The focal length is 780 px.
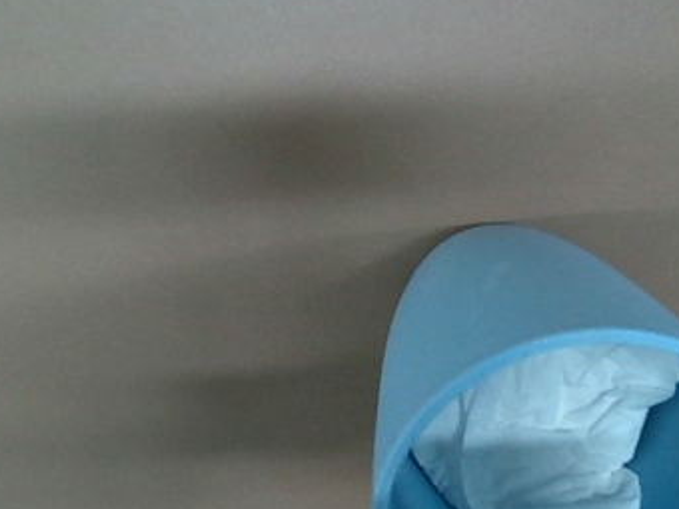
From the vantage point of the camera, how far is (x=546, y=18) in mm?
208

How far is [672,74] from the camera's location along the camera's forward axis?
21.2 cm

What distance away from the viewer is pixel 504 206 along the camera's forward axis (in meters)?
0.225

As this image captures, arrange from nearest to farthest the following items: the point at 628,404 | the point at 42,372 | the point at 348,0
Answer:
the point at 628,404
the point at 348,0
the point at 42,372

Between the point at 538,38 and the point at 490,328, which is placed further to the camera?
the point at 538,38

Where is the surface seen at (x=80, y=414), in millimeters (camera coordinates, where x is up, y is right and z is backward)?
(-50, -81, -249)

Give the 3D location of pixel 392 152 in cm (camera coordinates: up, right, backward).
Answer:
(2.9, 1.5, -22.0)

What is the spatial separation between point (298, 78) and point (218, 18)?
1.03 inches

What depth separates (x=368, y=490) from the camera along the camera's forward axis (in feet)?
0.843

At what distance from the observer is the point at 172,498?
25.8cm

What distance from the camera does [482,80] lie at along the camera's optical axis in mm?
213

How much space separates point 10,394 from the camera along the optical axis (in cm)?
24.6

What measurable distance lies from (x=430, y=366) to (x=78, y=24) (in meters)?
0.137

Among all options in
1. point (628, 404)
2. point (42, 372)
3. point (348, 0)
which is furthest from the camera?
point (42, 372)

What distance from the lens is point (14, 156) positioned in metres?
0.222

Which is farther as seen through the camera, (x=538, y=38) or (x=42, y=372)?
(x=42, y=372)

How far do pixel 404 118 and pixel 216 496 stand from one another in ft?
0.452

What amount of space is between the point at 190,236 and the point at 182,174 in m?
0.018

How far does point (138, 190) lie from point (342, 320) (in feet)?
0.232

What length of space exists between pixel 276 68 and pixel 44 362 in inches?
4.52

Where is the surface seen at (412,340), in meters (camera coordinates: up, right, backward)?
(-0.019, 0.016, -0.169)

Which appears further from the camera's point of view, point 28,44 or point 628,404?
point 28,44

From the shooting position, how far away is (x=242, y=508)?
10.22 inches
